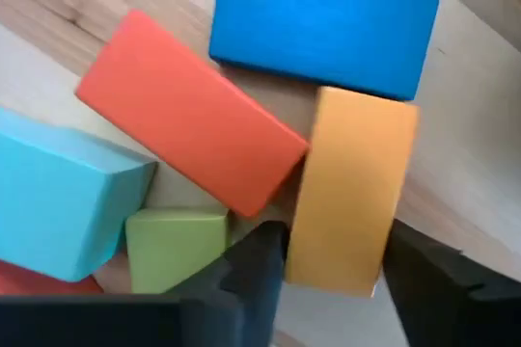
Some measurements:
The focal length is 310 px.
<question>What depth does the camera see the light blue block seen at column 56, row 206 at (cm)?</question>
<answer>~7.4cm</answer>
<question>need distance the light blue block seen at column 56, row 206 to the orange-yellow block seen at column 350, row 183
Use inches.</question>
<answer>~2.9in</answer>
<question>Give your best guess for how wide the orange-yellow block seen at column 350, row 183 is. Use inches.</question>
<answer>~1.1in</answer>
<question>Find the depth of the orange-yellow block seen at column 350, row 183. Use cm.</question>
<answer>~8.7cm</answer>
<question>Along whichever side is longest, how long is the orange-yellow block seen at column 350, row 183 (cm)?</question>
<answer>~5.6cm</answer>
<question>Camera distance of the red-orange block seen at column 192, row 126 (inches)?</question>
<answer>~3.2in</answer>
